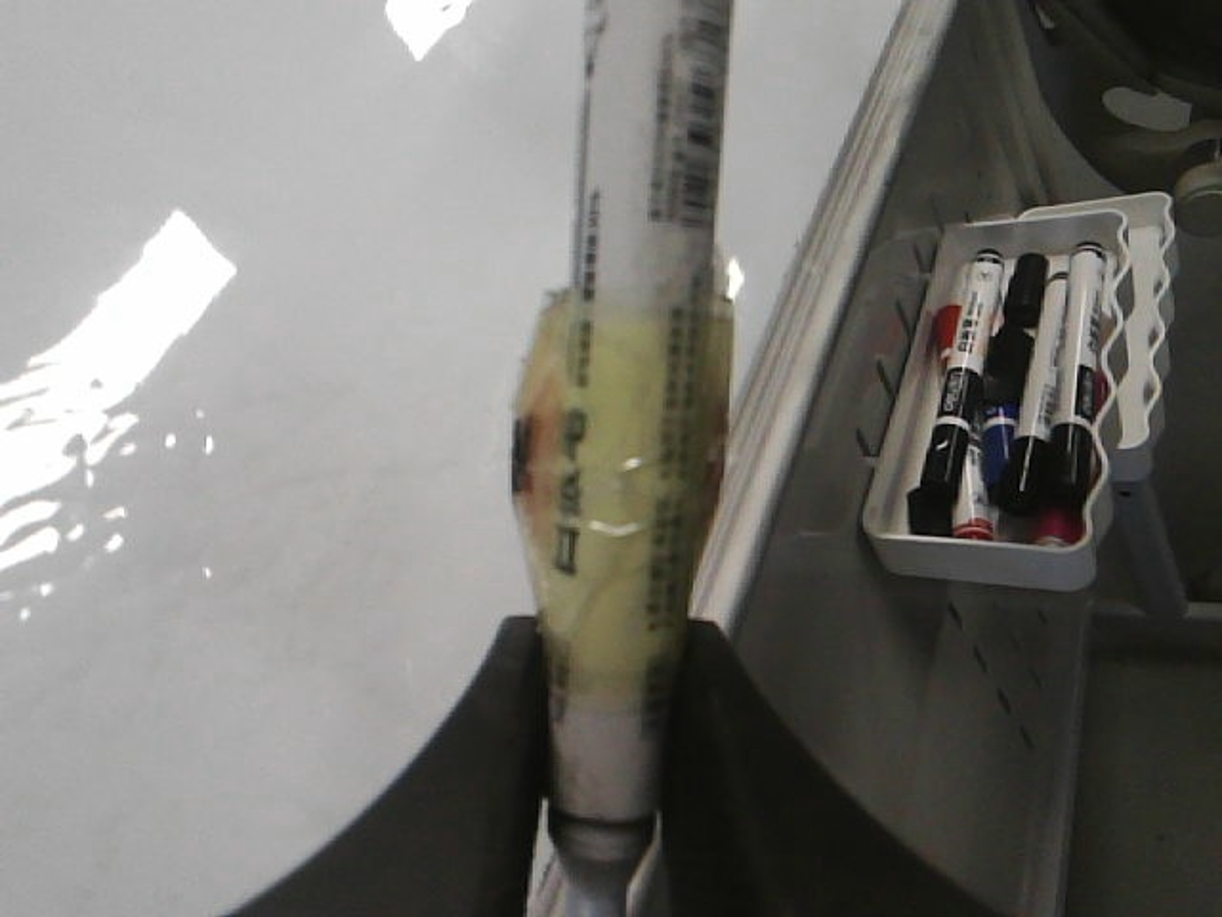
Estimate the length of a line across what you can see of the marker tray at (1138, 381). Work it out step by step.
Physical size ≈ 12.2 cm
Opposite edges: (911, 350), (1159, 420)
Size in pixels = √((1159 − 911)² + (420 − 350)²) = 258 px
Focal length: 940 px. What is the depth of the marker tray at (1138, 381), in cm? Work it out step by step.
Depth = focal length × physical size / size in pixels = 940 × 12.2 / 258 = 44.4 cm
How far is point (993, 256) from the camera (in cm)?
47.7
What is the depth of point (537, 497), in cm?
9.8
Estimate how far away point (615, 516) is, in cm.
9.3
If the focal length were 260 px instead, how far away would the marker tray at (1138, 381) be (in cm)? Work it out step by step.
Depth = focal length × physical size / size in pixels = 260 × 12.2 / 258 = 12.3 cm
